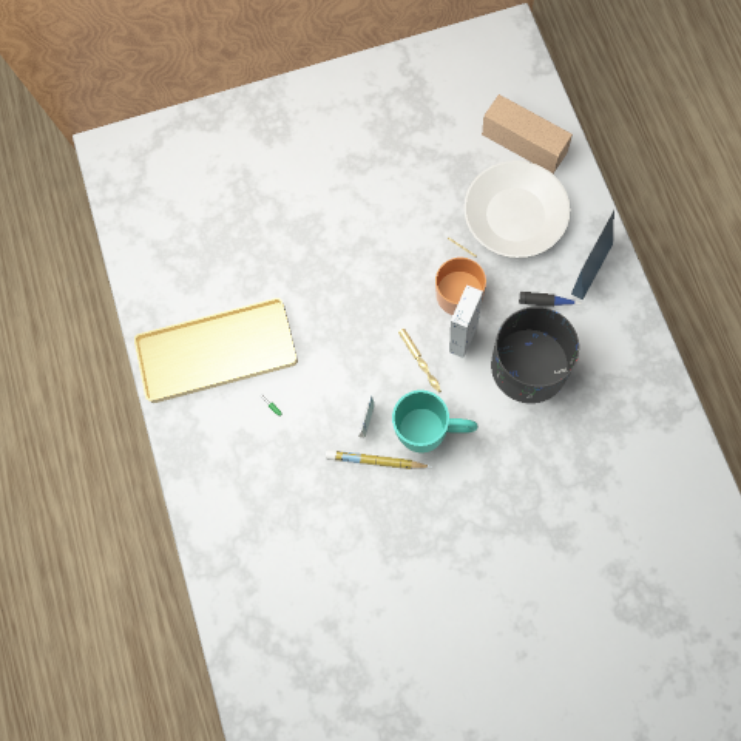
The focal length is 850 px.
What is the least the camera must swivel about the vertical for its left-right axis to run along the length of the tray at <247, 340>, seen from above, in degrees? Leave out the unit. 15
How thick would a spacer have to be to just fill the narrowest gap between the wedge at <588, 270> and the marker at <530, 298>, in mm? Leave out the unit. 8
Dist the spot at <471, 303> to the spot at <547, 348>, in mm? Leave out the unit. 173
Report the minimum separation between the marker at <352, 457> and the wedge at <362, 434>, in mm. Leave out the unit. 22
